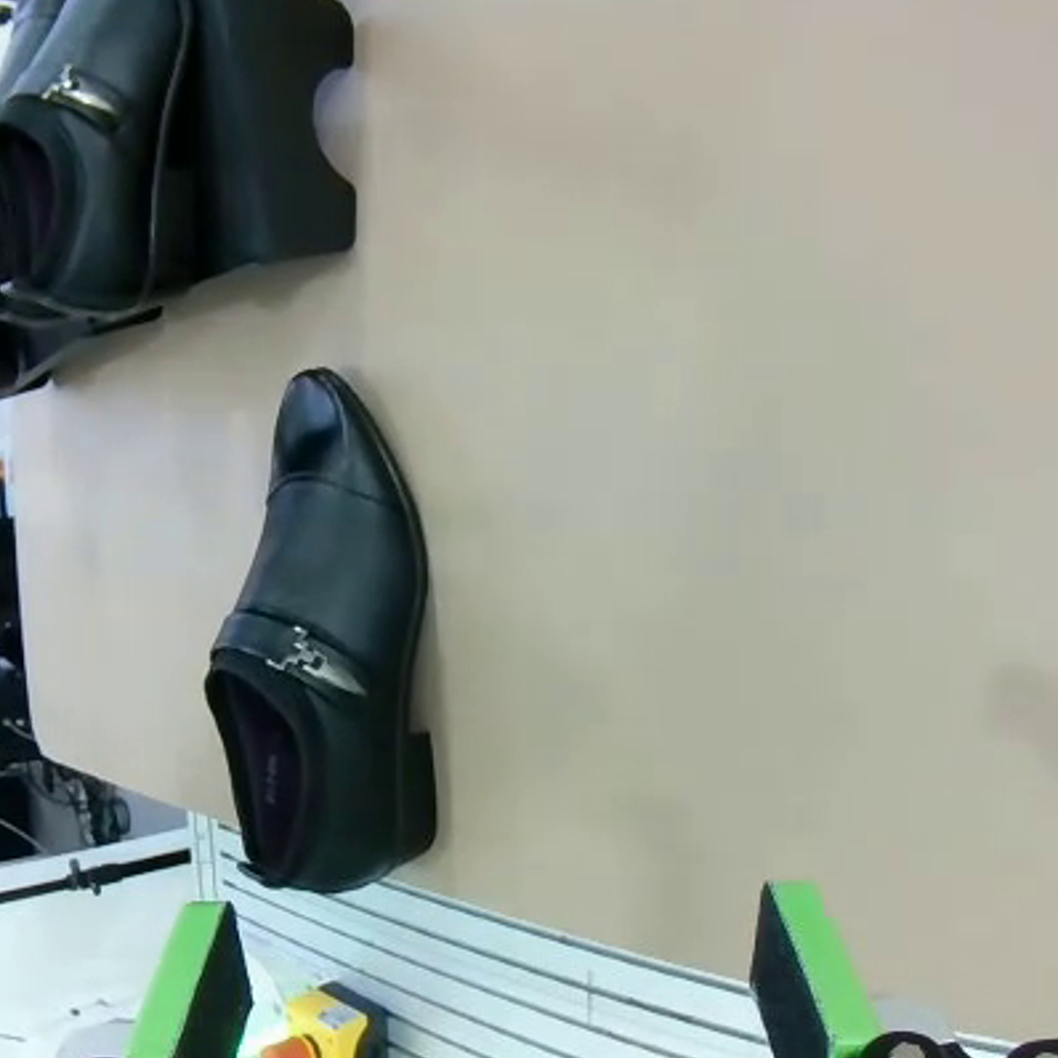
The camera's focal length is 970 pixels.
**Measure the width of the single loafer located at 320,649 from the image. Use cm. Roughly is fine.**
10cm

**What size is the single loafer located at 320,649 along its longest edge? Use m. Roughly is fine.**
0.27m

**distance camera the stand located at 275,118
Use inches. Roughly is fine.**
18in

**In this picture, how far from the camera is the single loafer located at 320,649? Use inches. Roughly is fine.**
18in

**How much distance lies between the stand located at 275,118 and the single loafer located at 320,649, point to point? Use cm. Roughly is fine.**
29cm

